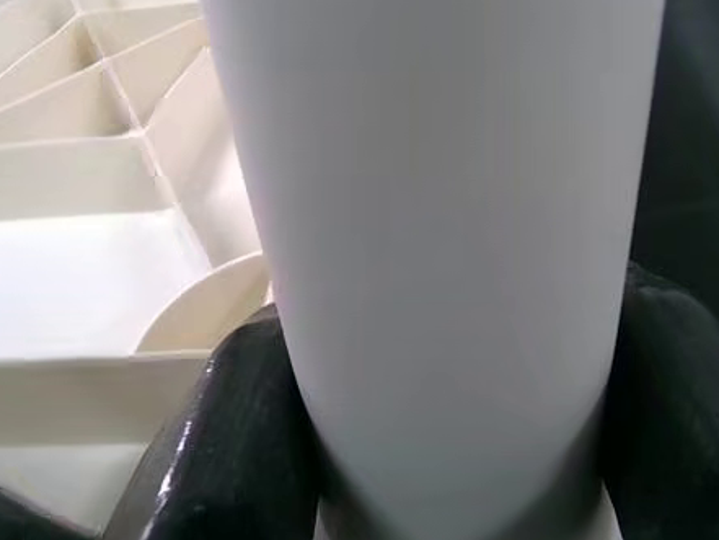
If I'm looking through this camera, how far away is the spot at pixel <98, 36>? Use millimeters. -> about 372 mm
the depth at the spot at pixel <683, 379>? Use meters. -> about 0.060 m
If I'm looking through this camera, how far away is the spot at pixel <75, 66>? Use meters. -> about 0.344 m
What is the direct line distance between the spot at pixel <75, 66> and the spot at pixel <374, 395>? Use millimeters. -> about 340 mm
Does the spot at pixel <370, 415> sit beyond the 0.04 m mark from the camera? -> yes
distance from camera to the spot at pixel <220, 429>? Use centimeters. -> about 6.2 cm
